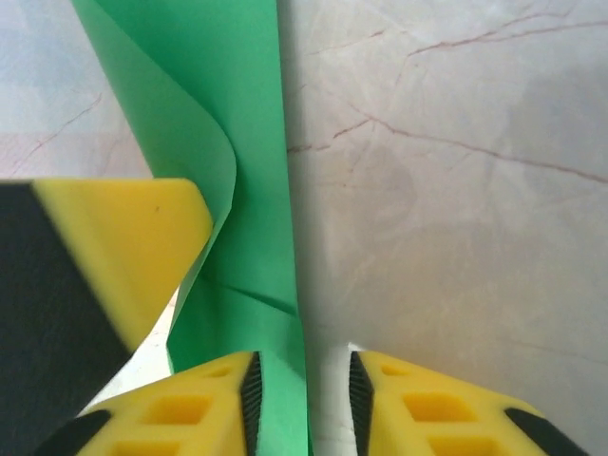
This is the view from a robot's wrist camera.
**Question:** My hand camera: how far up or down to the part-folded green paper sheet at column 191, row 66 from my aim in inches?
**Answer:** It's 2.7 inches up.

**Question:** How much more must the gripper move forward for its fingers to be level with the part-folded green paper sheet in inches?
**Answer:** Something like 1.8 inches.

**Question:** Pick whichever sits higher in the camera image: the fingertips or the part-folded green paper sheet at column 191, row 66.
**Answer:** The part-folded green paper sheet at column 191, row 66 is higher in the camera image.

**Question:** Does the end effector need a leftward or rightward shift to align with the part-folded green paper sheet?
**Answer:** Left, as far as I can tell.

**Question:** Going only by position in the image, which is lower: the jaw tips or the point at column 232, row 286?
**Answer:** The jaw tips are lower in the image.

